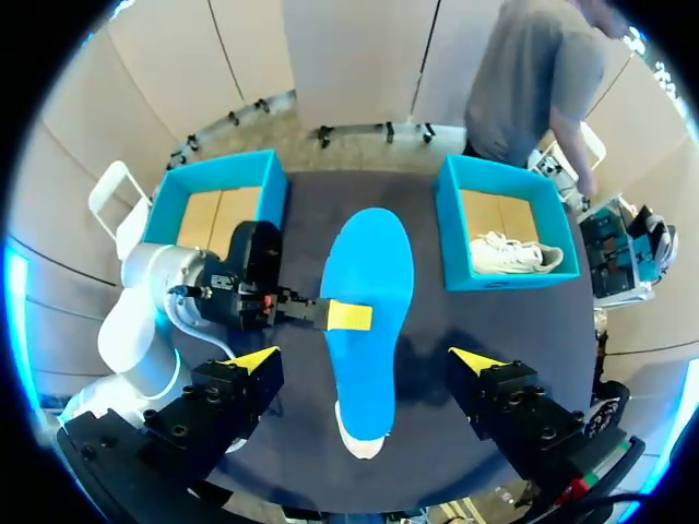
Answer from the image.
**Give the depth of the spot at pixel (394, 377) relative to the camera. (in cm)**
47.4

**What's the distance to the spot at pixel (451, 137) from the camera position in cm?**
166.8

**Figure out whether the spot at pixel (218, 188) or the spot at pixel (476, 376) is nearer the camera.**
spot at pixel (476, 376)

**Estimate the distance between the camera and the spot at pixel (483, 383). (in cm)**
8.2

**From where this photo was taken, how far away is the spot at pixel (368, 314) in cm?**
20.6

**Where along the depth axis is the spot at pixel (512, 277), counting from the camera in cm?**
39.9

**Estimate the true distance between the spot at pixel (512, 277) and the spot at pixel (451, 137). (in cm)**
177.9

